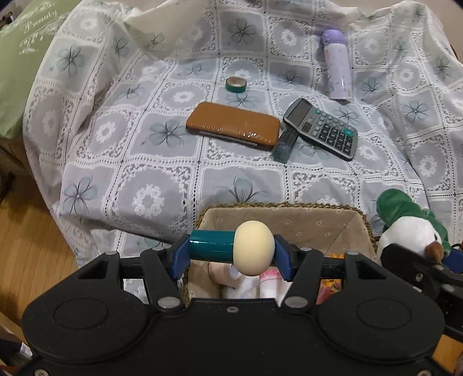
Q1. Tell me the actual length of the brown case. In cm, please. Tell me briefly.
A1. The longest measurement of the brown case is around 15.3cm.

